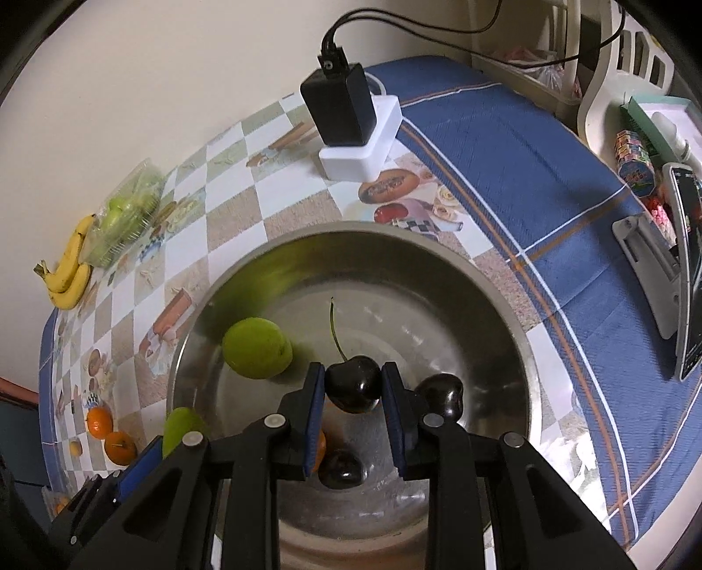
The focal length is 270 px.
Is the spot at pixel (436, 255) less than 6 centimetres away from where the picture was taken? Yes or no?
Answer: no
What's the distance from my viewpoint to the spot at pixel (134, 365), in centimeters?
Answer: approx. 21.8 centimetres
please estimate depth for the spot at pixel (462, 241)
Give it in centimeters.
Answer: approx. 17.5 centimetres
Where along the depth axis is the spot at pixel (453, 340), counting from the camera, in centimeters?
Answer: approx. 15.1 centimetres
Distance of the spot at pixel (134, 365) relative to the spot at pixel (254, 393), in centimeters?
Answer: approx. 17.3 centimetres
